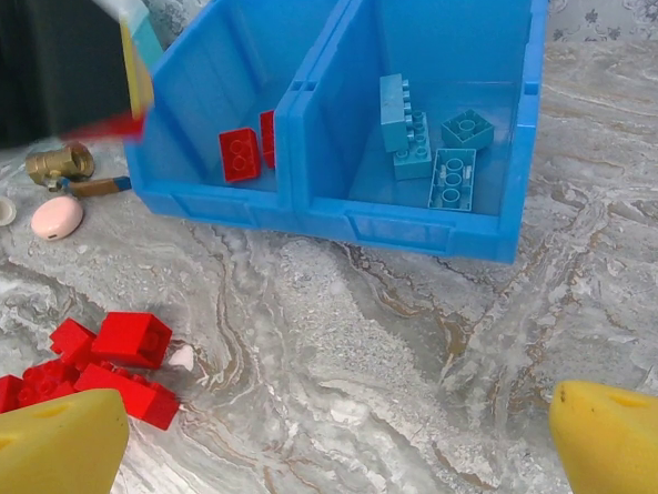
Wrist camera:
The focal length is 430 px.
(1) Where along the depth axis is the table seen at <419, 340>, counting from the camera?
Solution: Looks like 0.295 m.
(2) Range to the spot at pixel <57, 59>?
Solution: The spot at pixel <57, 59> sits about 0.138 m away.
(3) distance from camera to the light blue bricks seen at <453, 179>?
Solution: Its depth is about 0.343 m.
